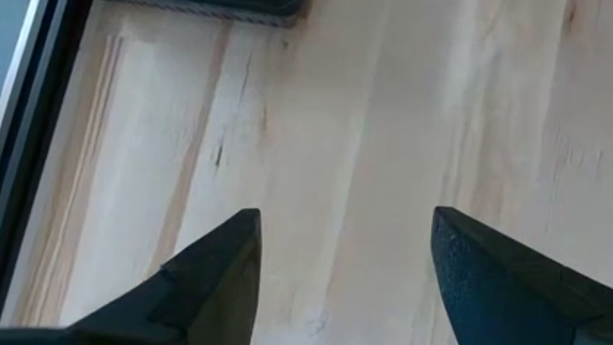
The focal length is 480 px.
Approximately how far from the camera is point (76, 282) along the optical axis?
10.85 inches

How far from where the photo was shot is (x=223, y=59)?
0.902 feet

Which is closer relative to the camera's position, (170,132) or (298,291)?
(298,291)

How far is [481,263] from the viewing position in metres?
0.082

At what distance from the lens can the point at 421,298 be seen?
9.57 inches

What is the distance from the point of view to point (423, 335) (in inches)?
9.49

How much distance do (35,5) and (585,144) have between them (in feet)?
1.086

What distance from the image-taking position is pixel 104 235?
0.905ft

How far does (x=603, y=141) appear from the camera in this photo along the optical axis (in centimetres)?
23.5

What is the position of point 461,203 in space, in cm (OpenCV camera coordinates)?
(7.9, 1.6, 24.4)

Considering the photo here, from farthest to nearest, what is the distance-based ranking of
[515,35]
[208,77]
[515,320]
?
1. [208,77]
2. [515,35]
3. [515,320]

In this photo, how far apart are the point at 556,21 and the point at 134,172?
0.248m

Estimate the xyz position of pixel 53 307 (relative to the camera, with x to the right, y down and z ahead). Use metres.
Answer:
(-0.145, 0.077, 0.276)

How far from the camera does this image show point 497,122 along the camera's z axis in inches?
9.65

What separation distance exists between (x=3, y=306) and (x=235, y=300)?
0.872ft

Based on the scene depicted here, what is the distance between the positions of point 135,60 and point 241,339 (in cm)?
23.9

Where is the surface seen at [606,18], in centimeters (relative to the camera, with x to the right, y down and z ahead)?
(15.6, -8.0, 24.1)

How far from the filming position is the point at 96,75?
28.8 centimetres

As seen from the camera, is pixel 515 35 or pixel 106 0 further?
pixel 106 0

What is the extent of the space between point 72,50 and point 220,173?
124 mm

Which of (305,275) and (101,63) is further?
(101,63)

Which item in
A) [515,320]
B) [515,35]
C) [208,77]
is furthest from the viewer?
[208,77]
